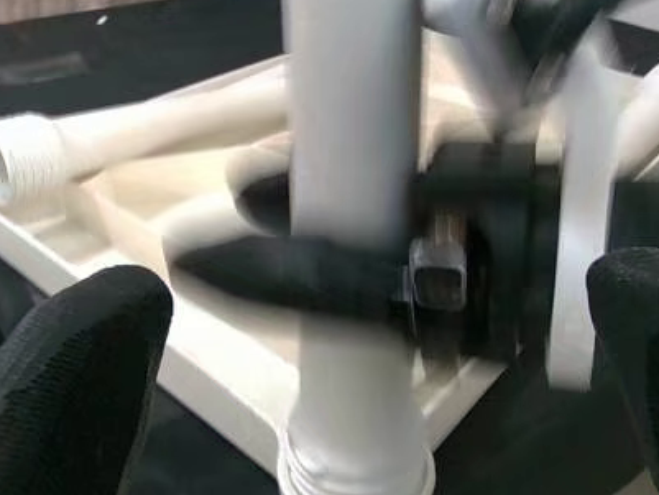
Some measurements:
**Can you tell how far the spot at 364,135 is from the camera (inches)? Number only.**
6.8

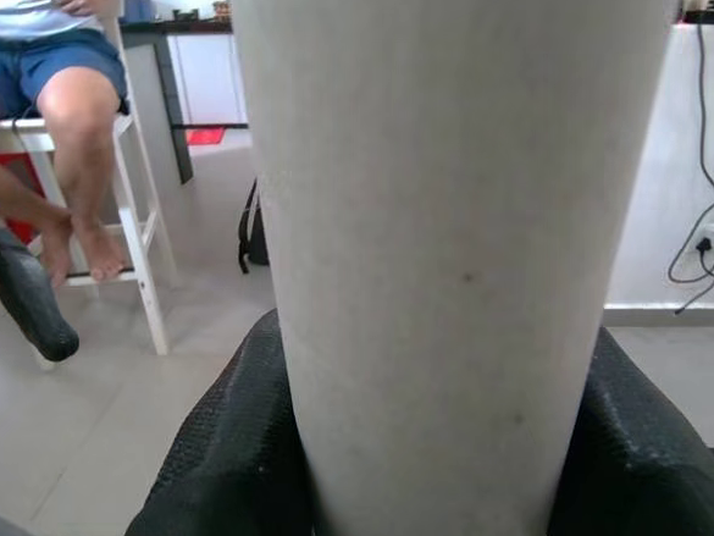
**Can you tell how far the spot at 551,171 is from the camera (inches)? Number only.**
1.9

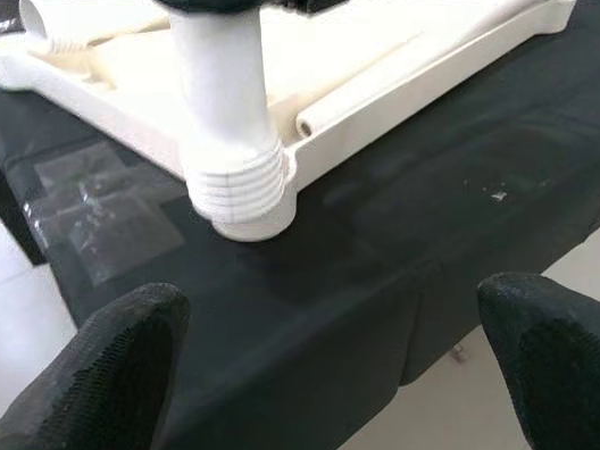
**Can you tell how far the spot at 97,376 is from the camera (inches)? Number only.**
2.6

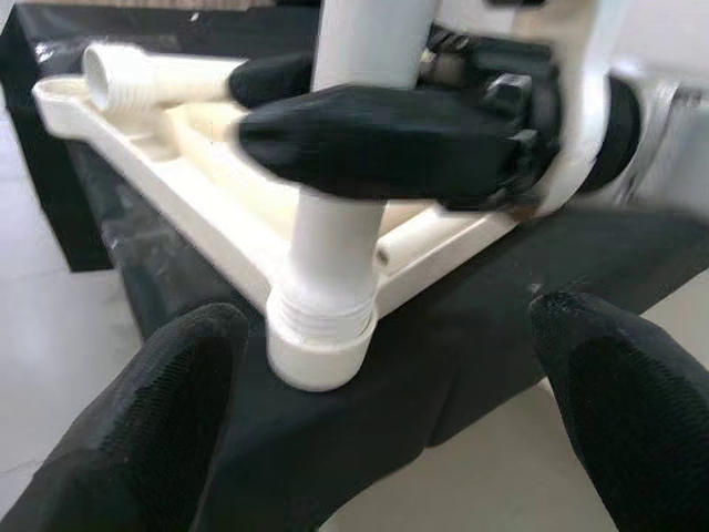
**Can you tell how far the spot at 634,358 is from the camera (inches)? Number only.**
2.8

